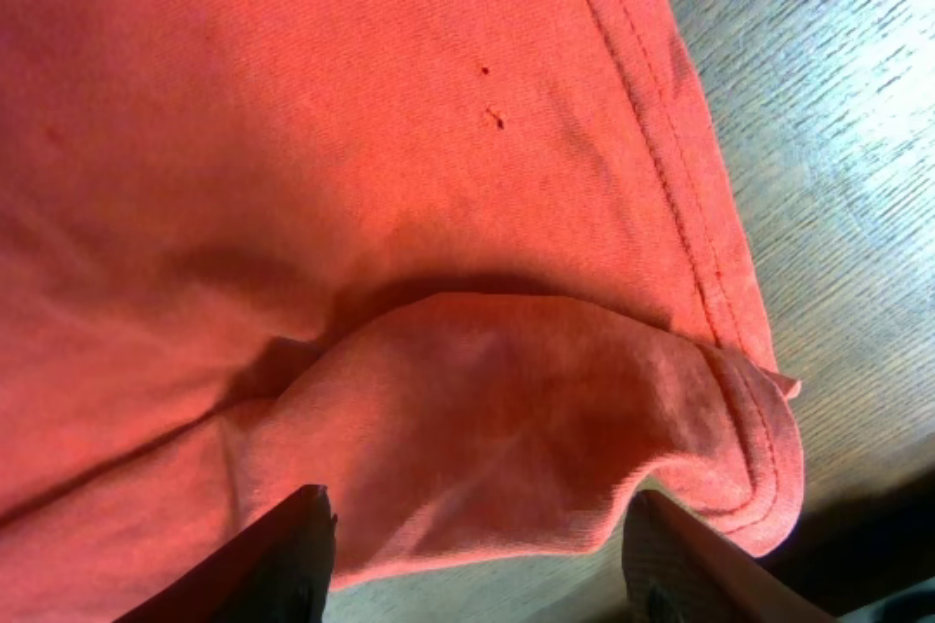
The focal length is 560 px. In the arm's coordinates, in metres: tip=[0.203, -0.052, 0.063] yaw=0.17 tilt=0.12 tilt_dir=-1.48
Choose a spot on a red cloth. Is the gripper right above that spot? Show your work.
Red cloth: at (234, 170)
Where the gripper would land: (481, 332)
Gap right in the image: about -0.059 m
Gap up in the image: about 0.038 m
Image right, in the arm's axes = (cos(yaw), sin(yaw)) = (cos(0.17), sin(0.17)) = (0.986, 0.169)
Image up, in the arm's axes = (-sin(yaw), cos(yaw)) = (-0.169, 0.986)
Move = gap right * image right + gap up * image up = -0.059 * (0.986, 0.169) + 0.038 * (-0.169, 0.986) = (-0.065, 0.027) m
Target = tip + move = (0.203, -0.052) + (-0.065, 0.027) = (0.138, -0.025) m
Distance to move = sqrt((-0.065)^2 + 0.027^2) = 0.070 m
Lined up (within 0.02 m)? 0.070 >= 0.02, so no
